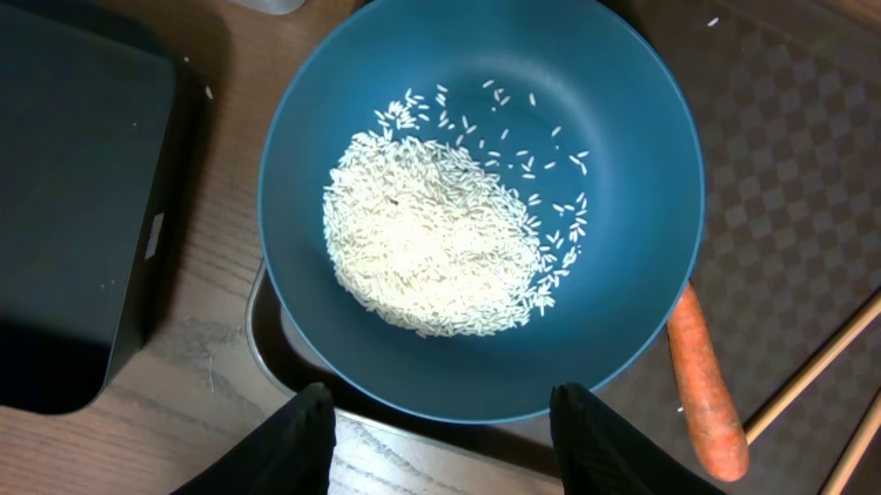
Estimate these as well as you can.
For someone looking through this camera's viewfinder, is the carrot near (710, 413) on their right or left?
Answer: right
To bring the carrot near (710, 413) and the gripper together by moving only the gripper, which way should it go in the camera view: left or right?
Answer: right
